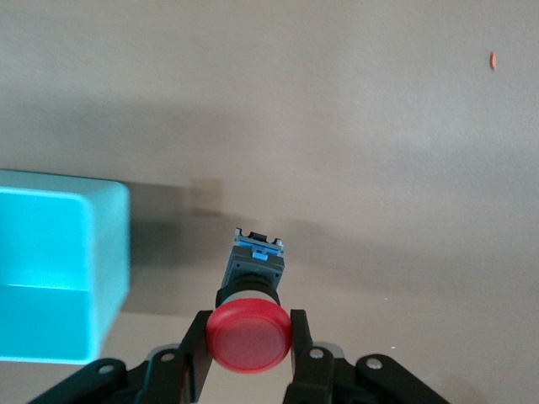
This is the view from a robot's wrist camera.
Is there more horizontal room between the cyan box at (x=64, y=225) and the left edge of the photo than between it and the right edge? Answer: No.
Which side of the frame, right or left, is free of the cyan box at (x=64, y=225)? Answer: Right.
